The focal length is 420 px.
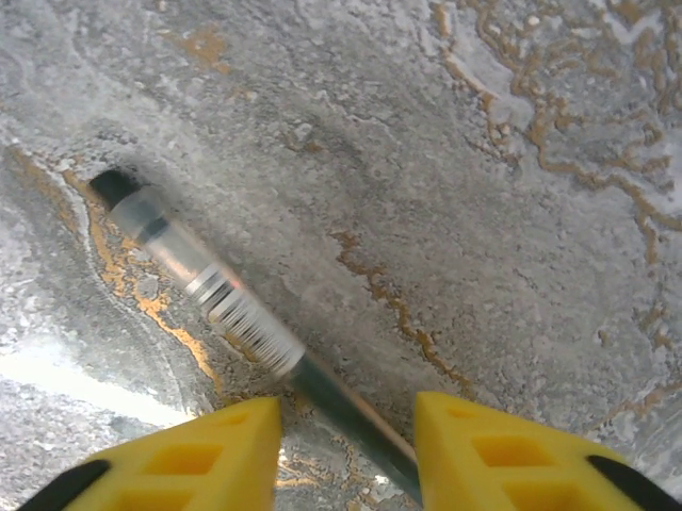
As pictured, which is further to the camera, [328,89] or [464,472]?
[328,89]

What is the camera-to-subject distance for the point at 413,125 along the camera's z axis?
3.31 inches

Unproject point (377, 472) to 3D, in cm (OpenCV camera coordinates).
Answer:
(0.8, 5.2, 9.9)

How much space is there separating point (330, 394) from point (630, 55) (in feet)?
0.307

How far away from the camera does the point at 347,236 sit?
8.8 cm

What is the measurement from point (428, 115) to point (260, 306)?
5.3cm

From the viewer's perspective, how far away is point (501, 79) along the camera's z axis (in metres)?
0.083

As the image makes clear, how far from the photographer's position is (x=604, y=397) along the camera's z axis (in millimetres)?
97

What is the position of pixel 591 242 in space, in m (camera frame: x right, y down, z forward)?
(0.054, -0.003, 0.090)

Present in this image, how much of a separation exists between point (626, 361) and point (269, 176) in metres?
0.091

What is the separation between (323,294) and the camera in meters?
0.090

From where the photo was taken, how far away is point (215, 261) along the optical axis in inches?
3.46

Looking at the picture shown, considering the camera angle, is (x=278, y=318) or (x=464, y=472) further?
(x=278, y=318)

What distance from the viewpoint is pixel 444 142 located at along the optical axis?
0.085 meters

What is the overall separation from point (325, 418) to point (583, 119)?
85 millimetres

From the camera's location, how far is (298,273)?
0.089 meters

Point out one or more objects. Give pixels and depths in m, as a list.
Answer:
- pen [213, 298]: 0.089 m
